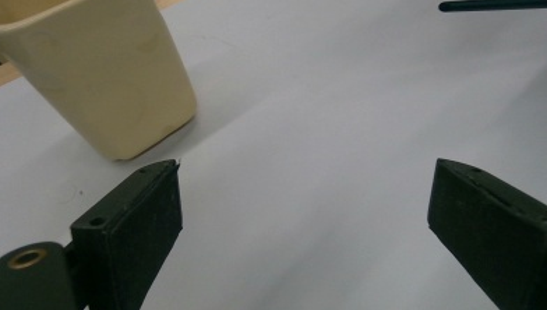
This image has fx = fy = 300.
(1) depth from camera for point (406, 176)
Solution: The estimated depth of point (406, 176) from the camera is 19.1 cm.
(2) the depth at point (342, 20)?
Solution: In camera coordinates, point (342, 20) has a depth of 31.0 cm.
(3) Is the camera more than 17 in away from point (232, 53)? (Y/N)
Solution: N
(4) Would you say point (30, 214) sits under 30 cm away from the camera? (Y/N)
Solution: Y
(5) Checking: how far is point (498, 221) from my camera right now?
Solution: Point (498, 221) sits 7.0 cm from the camera.
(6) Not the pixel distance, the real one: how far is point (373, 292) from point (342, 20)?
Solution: Taking depth into account, point (373, 292) and point (342, 20) are 26.1 cm apart.
